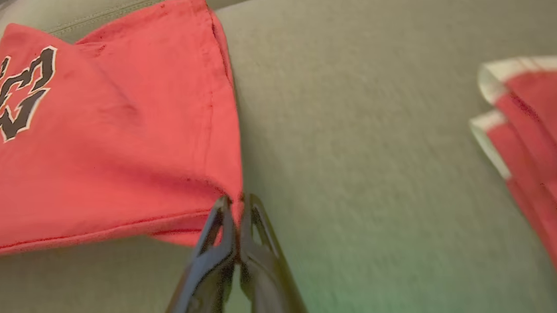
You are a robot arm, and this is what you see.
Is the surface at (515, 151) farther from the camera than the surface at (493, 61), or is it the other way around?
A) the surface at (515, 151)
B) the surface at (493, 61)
B
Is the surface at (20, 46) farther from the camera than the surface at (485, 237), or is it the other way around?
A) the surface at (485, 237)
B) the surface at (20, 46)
B
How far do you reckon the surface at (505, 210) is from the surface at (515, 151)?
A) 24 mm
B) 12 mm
A
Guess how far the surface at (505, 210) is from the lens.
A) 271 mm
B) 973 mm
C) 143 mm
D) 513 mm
C
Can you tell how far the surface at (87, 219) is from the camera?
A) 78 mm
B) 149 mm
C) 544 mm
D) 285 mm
B
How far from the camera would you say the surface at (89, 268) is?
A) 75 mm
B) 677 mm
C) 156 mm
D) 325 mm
C
